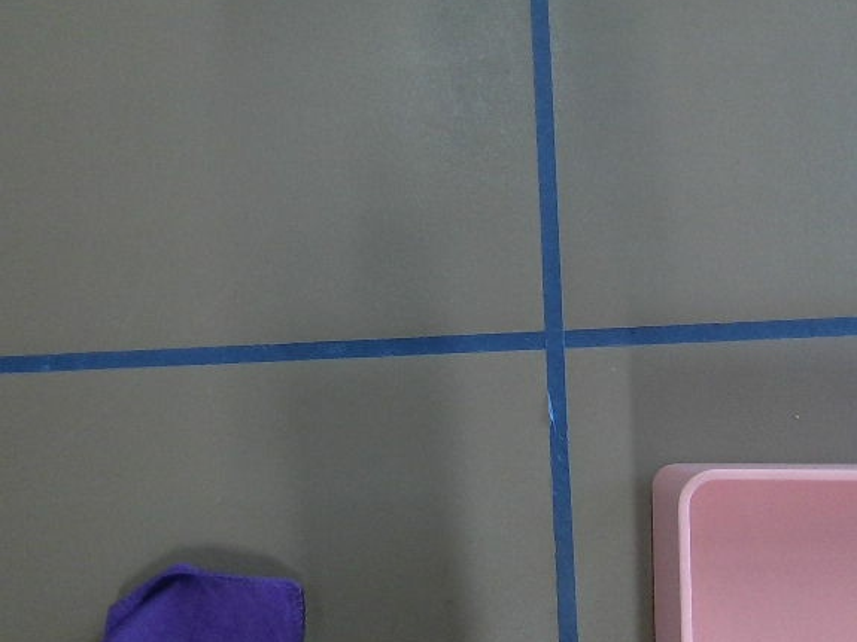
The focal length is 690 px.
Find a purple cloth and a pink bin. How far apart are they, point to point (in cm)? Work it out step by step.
Purple cloth: at (197, 632), depth: about 38.0 cm
Pink bin: at (807, 577), depth: about 35.9 cm
Difference across the image: about 32.9 cm
Depth difference = 38.0 - 35.9 = 2.1 cm
Distance = sqrt(difference across the image^2 + depth difference^2) = sqrt(32.9^2 + 2.1^2) = 33.0 cm
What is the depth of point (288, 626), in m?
0.373
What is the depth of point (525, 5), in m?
0.396
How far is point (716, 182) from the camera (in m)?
0.383
